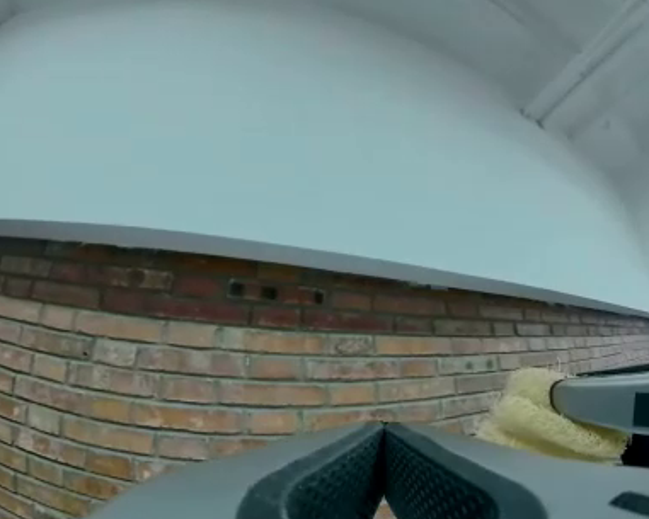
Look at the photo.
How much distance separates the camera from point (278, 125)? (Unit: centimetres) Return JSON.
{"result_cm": 66.4}
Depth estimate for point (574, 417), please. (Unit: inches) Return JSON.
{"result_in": 3.6}
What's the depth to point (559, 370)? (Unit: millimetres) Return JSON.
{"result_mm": 674}
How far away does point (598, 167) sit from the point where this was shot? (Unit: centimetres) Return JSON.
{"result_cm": 159.9}
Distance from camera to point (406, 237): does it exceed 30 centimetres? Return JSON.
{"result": true}
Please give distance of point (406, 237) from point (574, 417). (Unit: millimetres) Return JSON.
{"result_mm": 524}
